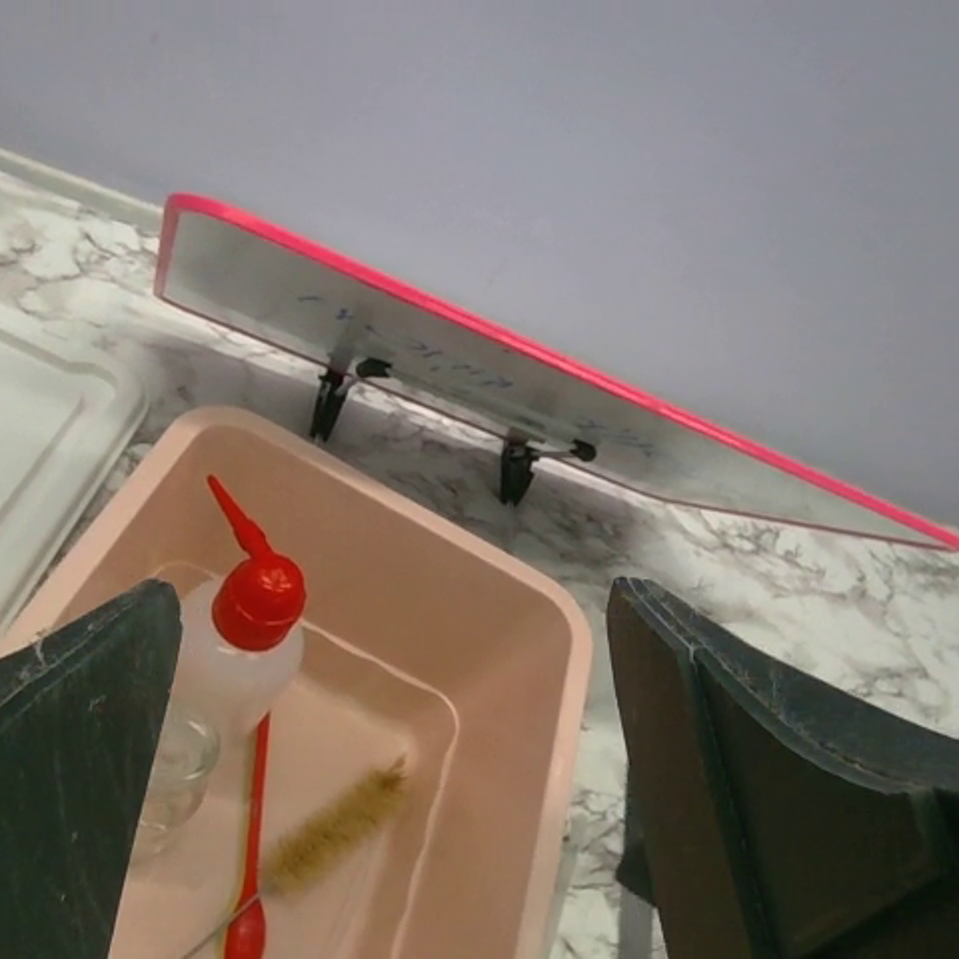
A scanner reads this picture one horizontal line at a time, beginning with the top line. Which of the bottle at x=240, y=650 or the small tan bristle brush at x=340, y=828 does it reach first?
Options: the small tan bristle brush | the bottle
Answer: the bottle
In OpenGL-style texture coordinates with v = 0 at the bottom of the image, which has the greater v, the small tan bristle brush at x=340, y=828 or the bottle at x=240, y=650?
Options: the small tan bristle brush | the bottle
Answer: the bottle
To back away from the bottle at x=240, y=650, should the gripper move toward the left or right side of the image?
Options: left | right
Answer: right
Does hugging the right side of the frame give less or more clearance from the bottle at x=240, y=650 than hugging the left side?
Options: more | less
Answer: more
